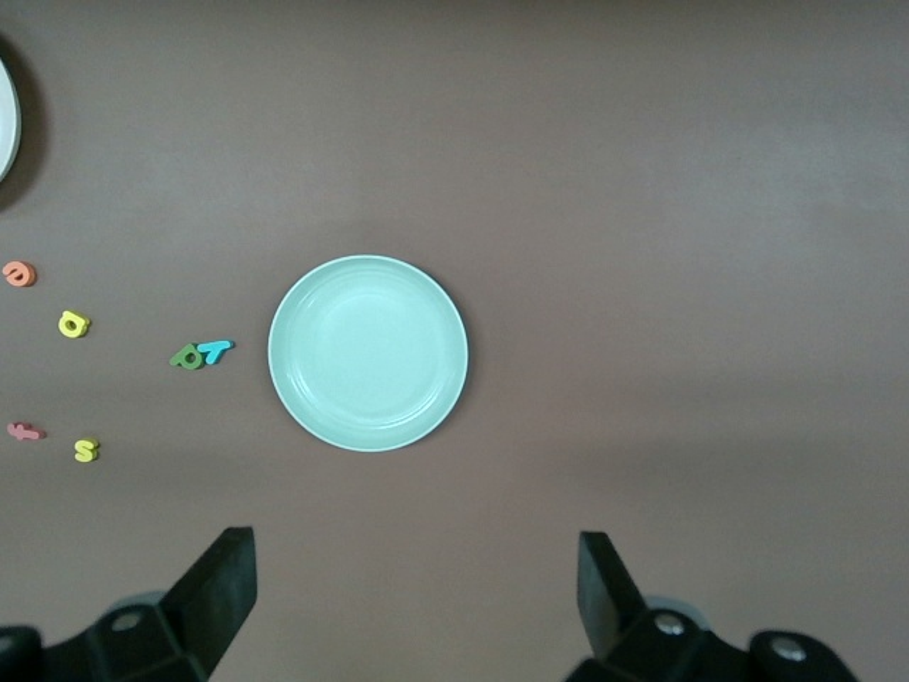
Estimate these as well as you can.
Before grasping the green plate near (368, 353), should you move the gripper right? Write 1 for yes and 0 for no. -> 0
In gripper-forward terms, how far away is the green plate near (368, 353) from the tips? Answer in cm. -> 40.5cm
